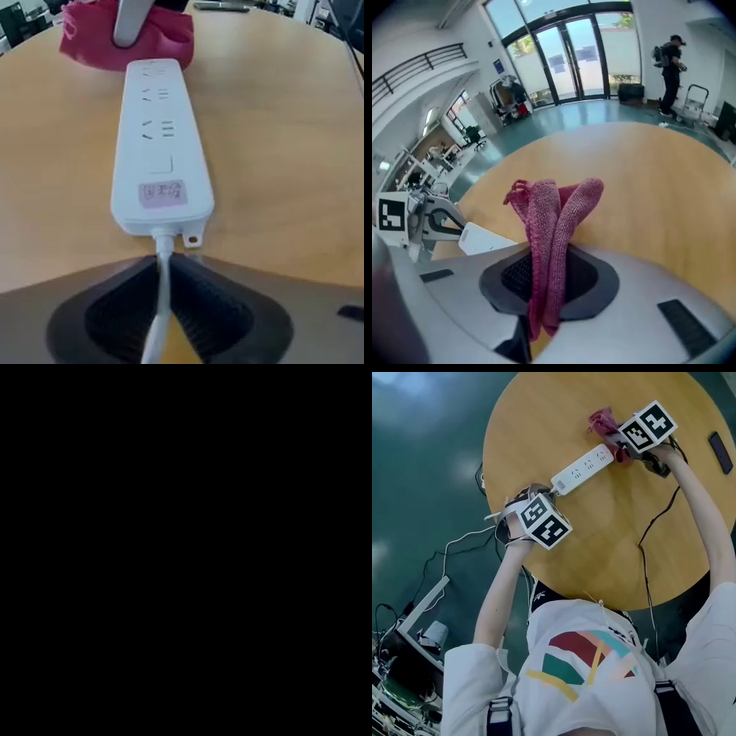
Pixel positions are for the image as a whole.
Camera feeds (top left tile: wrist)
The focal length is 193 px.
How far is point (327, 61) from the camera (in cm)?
29.1
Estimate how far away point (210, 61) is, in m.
0.265
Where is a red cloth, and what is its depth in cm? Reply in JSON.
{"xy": [93, 38], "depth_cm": 17.3}
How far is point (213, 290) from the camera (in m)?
0.070
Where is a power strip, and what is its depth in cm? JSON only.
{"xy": [162, 139], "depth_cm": 13.3}
